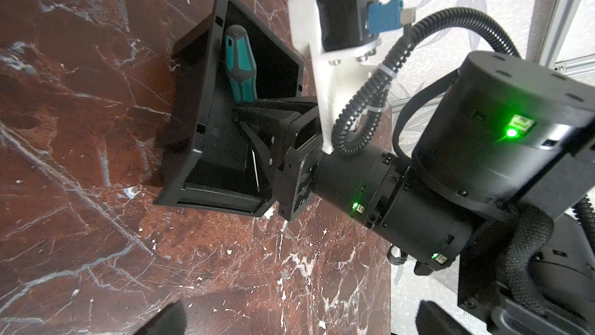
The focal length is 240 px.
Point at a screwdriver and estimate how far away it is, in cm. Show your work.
Location: (238, 66)
Opposite edges: (225, 65), (255, 64)
Size in the image = sqrt((255 - 225)**2 + (65 - 64)**2) = 30 px
True size ~ 2.5 cm
Depth = focal length * true size / size in the image = 240 * 2.5 / 30 = 20.0 cm
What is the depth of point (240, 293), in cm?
30.0
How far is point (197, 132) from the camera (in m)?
0.18
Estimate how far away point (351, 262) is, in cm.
54.1
